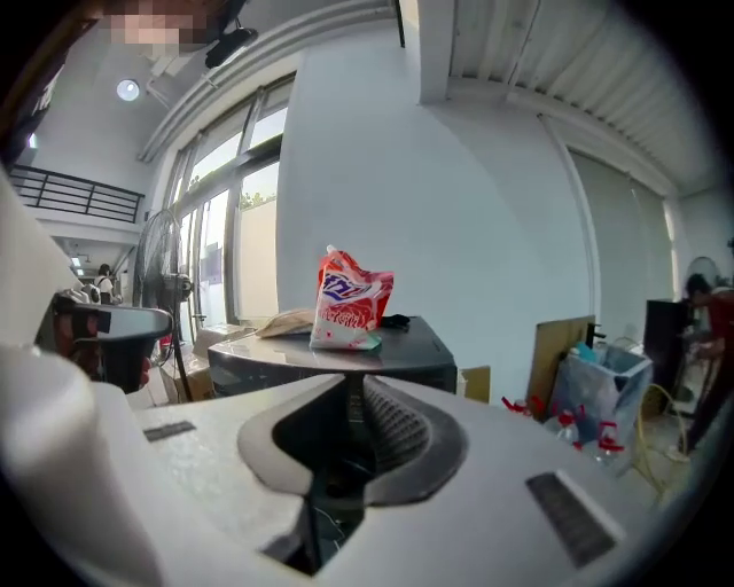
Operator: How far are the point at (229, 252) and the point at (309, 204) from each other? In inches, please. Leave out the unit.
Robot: 49
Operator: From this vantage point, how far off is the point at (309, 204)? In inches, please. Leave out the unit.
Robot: 43
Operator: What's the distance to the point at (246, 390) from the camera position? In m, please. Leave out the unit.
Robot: 0.32
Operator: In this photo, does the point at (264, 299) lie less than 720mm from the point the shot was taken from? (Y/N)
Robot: N.
